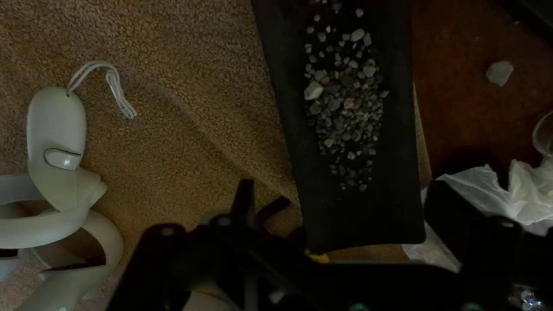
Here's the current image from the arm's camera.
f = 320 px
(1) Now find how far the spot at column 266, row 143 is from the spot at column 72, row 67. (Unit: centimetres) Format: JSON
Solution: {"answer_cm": 17.4}
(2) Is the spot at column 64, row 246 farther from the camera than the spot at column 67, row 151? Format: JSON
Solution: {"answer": true}
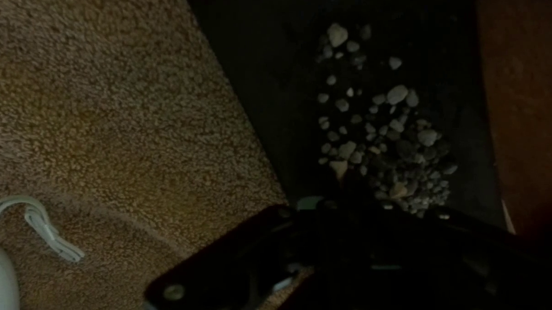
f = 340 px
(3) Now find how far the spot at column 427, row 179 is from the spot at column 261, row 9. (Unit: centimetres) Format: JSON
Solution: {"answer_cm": 11.5}
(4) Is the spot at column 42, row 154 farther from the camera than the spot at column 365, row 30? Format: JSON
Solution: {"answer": true}
